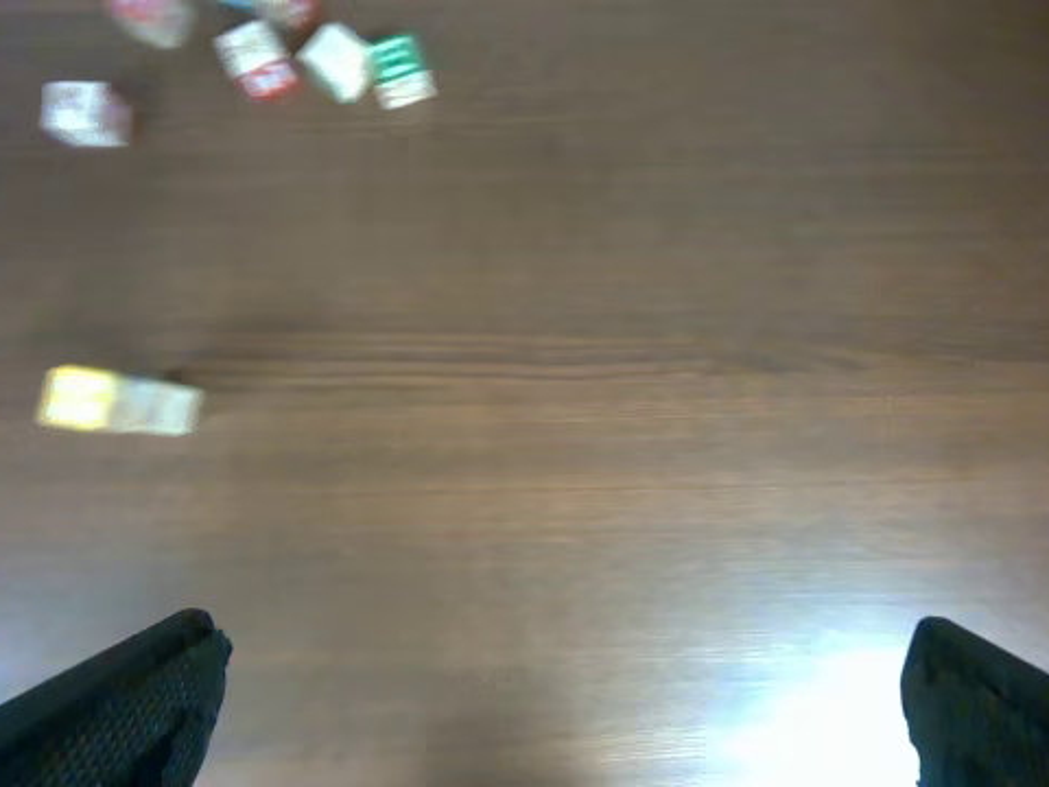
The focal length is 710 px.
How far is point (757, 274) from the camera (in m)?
0.476
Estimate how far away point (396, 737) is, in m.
0.438
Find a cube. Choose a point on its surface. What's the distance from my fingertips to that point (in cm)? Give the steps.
Where the fingertips would meet: pixel (558, 651), depth ≈ 9.5 cm
Cube: pixel (88, 116), depth ≈ 44.9 cm
Forward = object depth - fingertip depth = 44.9 - 9.5 = 35.4 cm
Right of the fingertips ≈ -30.1 cm
Down from the fingertips ≈ -21.0 cm
Total distance = sqrt(forward^2 + right^2 + down^2) = sqrt(35.4^2 + (-30.1)^2 + (-21.0)^2) = 51.0 cm
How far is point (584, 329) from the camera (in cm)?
46.9
